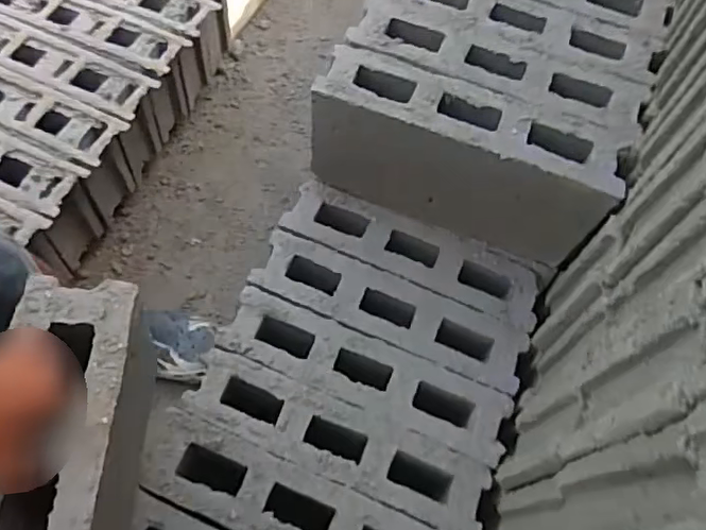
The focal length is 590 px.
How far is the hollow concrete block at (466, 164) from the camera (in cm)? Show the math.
Edge pixels: (311, 88), (620, 199)
Real span ≈ 46.4 cm
Span in the image = sqrt((620 - 311)^2 + (199 - 88)^2) = 328 px
Distance = focal length * real span / span in the image = 590 * 46.4 / 328 = 83.5 cm
